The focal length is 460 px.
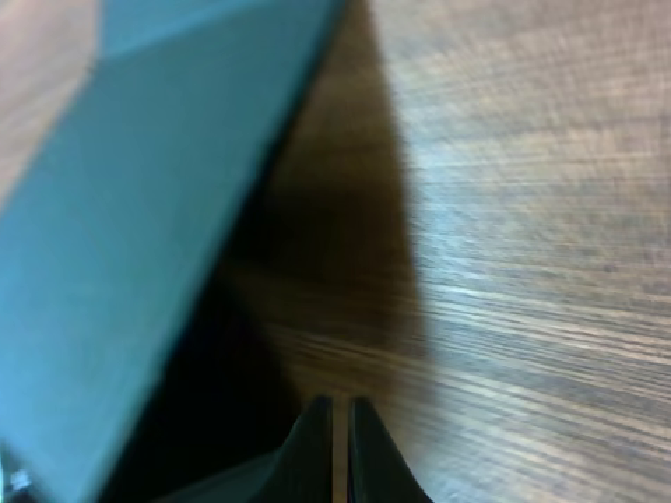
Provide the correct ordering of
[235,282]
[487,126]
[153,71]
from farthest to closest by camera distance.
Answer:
[153,71] > [235,282] > [487,126]

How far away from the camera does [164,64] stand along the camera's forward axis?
0.700 ft

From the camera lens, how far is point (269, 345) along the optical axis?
180 millimetres

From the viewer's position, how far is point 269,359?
0.591ft

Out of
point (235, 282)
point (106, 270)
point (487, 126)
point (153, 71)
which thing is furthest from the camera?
point (153, 71)

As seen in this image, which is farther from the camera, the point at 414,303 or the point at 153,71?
the point at 153,71

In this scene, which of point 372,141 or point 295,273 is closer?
point 372,141

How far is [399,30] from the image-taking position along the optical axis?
14.5 cm

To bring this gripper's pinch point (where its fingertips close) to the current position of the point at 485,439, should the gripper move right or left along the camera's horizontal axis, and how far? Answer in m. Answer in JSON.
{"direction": "right", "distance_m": 0.041}

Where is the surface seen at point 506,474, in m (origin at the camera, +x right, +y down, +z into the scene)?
(0.046, 0.060, 0.121)

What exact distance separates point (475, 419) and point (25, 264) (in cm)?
18.0

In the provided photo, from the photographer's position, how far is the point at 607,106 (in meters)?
0.108

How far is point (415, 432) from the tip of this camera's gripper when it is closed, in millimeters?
54

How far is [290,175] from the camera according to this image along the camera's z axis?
0.174 m

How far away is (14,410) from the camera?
0.447 feet

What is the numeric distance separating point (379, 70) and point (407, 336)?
0.087 metres

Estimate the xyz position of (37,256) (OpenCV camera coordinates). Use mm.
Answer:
(-120, 2, 183)

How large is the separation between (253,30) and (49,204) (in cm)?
12.0

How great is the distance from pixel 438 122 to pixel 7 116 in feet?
1.342

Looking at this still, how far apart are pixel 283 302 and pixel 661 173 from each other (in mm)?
126

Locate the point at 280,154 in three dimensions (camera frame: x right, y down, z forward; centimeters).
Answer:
(-2.2, -3.8, 17.8)

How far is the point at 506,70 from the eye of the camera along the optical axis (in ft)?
0.404

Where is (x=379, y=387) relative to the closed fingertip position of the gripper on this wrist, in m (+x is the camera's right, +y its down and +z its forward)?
(0.013, 0.010, 0.053)

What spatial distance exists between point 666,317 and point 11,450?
0.172 metres

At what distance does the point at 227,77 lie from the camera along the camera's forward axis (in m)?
0.171

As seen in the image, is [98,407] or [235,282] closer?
[98,407]

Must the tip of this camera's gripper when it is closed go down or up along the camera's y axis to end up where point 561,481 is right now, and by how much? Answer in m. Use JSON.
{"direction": "down", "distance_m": 0.024}
